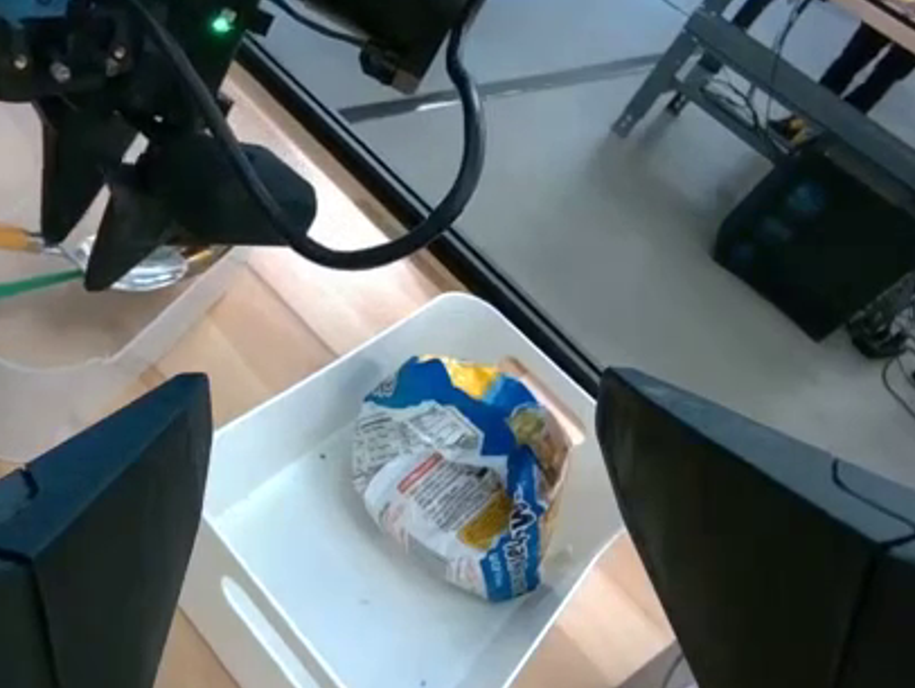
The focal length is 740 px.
(1) Tell me which way the white bin at (312, 576) should move sideways to be centred in the frame.
A: right B: left
Solution: A: right
(2) If the gripper wants to steer clear of the snack bag at (449, 470), which way should it move laterally?
A: left B: right
Solution: A: left
(3) relative to the white bin at (312, 576), is the snack bag at (449, 470) down or up in the photo
A: down B: up
Solution: B: up
(4) Is a 8 centimetres forward movement of the gripper going to overshoot the snack bag at (449, 470) with the fingertips?
A: No B: Yes
Solution: A: No
